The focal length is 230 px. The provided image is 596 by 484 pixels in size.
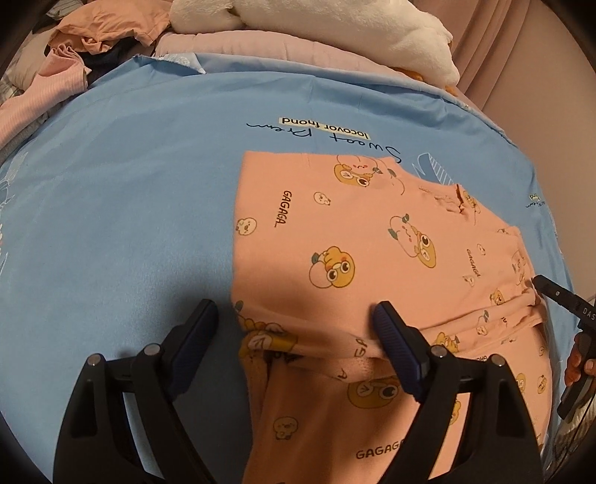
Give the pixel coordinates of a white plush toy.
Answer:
[335,29]

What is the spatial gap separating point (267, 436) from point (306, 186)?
0.14 metres

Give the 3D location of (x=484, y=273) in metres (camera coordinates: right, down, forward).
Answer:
(0.153, 0.022, 0.144)

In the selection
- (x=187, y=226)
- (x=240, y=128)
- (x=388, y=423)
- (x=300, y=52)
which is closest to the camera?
(x=388, y=423)

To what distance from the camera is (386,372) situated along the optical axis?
9.2 cm

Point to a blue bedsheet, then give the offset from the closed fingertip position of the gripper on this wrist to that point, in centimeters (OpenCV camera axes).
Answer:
(123,208), offset (-10.7, -5.9, -2.1)

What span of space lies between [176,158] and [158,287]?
97 millimetres

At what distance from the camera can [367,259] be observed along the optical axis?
122 mm

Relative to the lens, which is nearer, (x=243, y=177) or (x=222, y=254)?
(x=222, y=254)

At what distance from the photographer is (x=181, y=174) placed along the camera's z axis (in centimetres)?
13.3

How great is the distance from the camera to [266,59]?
214 millimetres

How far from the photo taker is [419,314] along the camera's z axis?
0.11 meters

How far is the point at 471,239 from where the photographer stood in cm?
16.3

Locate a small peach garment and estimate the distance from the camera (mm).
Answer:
(335, 245), 121 mm

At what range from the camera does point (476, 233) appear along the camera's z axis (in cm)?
17.1

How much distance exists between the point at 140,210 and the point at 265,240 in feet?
0.26

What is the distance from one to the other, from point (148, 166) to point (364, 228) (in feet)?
0.50

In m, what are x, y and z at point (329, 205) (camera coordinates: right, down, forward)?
(0.018, -0.025, 0.137)

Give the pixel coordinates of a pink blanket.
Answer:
(260, 48)

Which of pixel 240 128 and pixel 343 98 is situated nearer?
pixel 240 128

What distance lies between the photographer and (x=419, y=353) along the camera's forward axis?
70 millimetres
